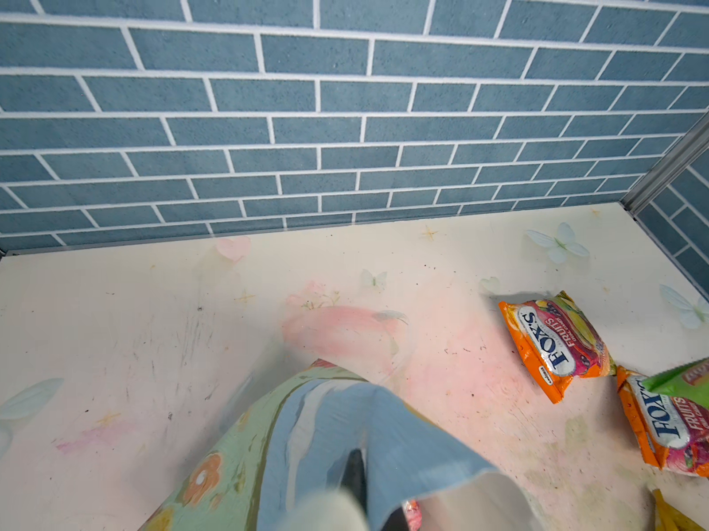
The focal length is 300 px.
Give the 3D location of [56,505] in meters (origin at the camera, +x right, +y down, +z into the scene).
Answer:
(-0.299, 0.224, 0.290)

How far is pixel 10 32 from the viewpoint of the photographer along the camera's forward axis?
0.307m

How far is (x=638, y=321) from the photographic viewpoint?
470 mm

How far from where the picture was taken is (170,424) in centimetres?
33.8

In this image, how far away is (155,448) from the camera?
1.061ft

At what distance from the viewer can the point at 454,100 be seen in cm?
43.1

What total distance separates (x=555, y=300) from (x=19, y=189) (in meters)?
0.751

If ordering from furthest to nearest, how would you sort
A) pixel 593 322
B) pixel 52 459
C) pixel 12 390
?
pixel 593 322 > pixel 12 390 > pixel 52 459

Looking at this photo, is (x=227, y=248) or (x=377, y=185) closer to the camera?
(x=227, y=248)

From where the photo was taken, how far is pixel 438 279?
48.5 centimetres

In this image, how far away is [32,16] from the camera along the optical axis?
0.302 metres

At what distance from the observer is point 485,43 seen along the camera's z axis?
38.2 centimetres

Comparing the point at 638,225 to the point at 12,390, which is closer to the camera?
the point at 12,390

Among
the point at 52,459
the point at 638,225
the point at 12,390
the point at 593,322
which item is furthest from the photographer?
the point at 638,225

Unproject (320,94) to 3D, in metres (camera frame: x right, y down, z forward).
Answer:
(-0.042, -0.199, 0.394)

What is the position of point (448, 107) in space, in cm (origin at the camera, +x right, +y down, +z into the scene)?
(13.4, -20.6, 43.6)

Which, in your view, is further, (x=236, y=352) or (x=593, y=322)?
(x=593, y=322)

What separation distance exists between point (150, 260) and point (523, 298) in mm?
589

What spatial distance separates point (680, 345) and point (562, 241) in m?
0.231

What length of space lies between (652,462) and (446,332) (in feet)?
0.839

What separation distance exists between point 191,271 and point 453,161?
450 millimetres

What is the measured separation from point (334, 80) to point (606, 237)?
22.90 inches

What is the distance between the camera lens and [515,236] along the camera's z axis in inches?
22.02
